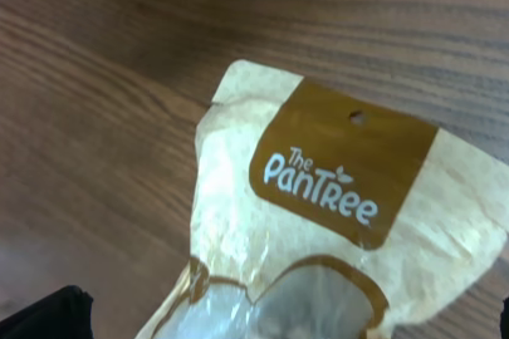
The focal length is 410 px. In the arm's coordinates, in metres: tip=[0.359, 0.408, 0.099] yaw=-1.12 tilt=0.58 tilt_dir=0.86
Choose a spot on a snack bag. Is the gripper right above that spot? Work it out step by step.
Snack bag: at (353, 217)
Spot straight below the gripper: (353, 263)
Offset right in the image ≈ 0.000 m
Offset up in the image ≈ 0.019 m
Image right, in the arm's axes = (cos(yaw), sin(yaw)) = (cos(-1.12), sin(-1.12)) = (0.436, -0.900)
Image up, in the arm's axes = (-sin(yaw), cos(yaw)) = (0.900, 0.436)
Move = offset right × image right + offset up × image up = 0.000 × (0.436, -0.900) + 0.019 × (0.900, 0.436) = (0.017, 0.008) m
Goal = tip + move = (0.359, 0.408) + (0.017, 0.008) = (0.376, 0.416) m
Length of the move = √(0.017² + 0.008²) = 0.019 m
Lined up (within 0.02 m)? 0.019 < 0.02, so yes
